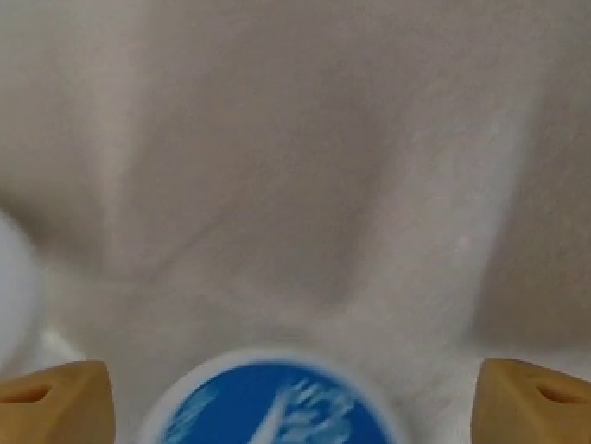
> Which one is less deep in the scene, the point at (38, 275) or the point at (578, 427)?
point at (578, 427)
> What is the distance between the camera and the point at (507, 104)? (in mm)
72
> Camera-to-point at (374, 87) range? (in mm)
75
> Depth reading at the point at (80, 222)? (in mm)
106
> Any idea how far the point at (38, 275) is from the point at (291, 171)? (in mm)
41
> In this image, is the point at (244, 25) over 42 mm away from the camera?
yes
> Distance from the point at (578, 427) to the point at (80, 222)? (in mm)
74
